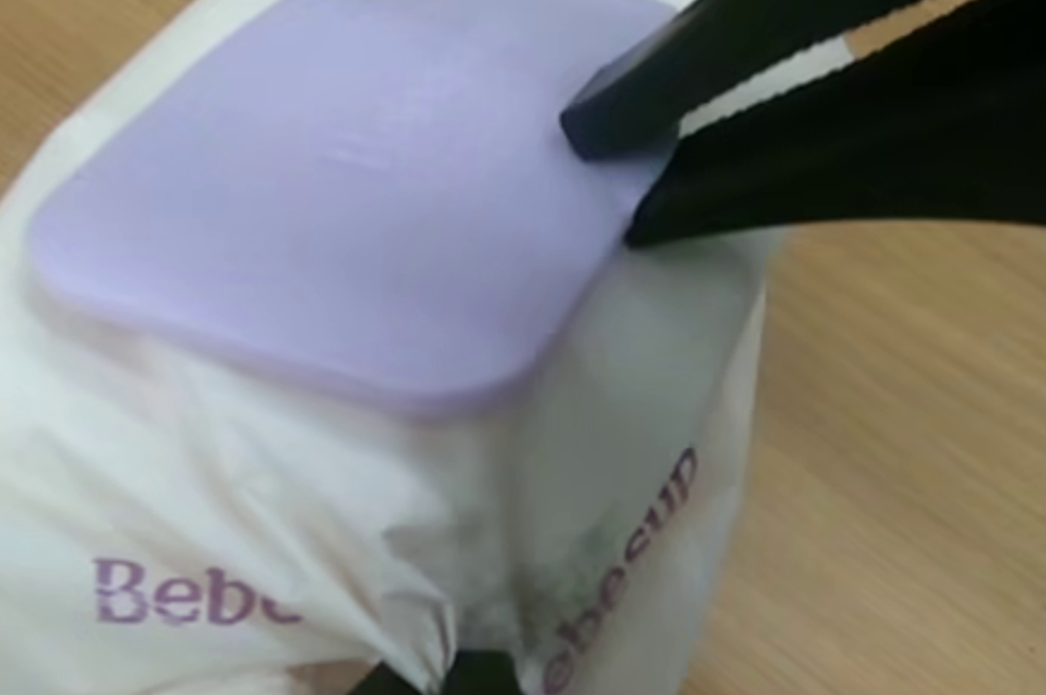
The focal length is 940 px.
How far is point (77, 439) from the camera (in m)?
0.110
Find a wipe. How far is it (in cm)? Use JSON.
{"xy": [121, 550], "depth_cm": 11.0}
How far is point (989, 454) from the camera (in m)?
0.236
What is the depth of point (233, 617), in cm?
11.1
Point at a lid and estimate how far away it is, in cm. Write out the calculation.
Position in the image: (356, 209)
Endpoints: (167, 93), (620, 236)
Span in pixels = sqrt((620 - 167)**2 + (236 - 93)**2) = 475 px
Physical span ~ 6.6 cm
Distance from the camera = focal length * physical span / span in pixels = 940 * 6.6 / 475 = 13.1 cm
